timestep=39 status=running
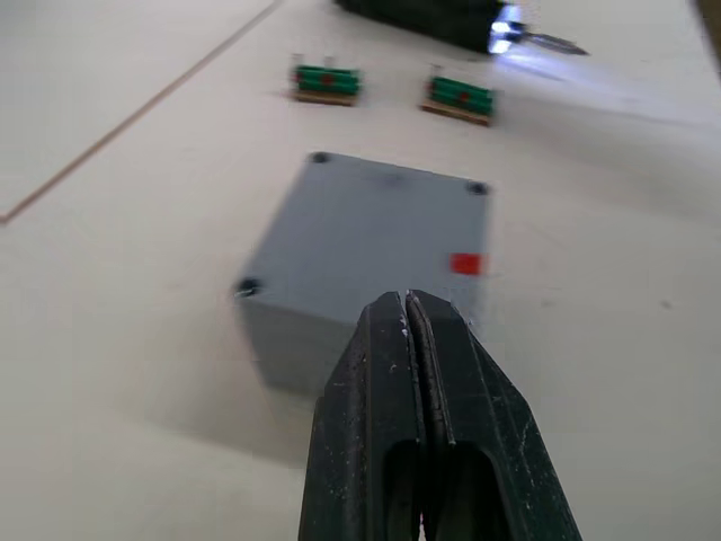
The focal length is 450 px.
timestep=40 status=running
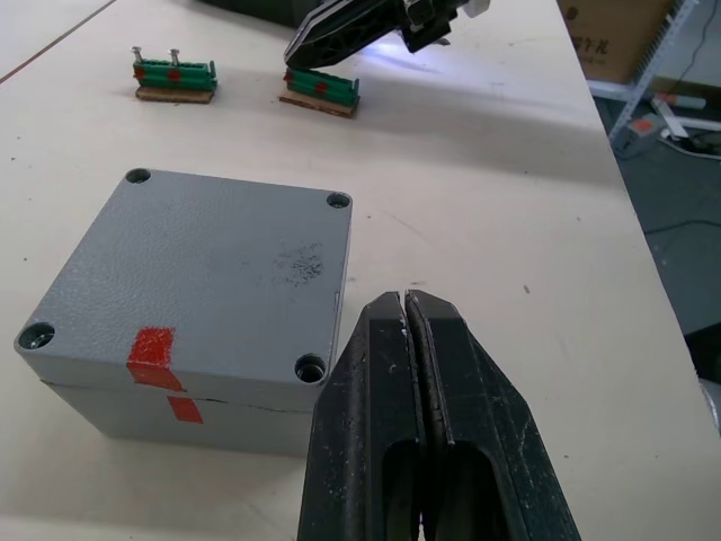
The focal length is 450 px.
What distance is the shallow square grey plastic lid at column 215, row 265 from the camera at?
Around 12.5 centimetres
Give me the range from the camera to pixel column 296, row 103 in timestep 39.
Around 29.5 centimetres
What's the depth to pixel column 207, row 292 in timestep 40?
Around 11.8 centimetres
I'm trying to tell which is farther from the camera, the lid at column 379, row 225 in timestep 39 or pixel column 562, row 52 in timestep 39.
Pixel column 562, row 52 in timestep 39
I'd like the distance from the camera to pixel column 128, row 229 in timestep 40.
Around 13.0 centimetres
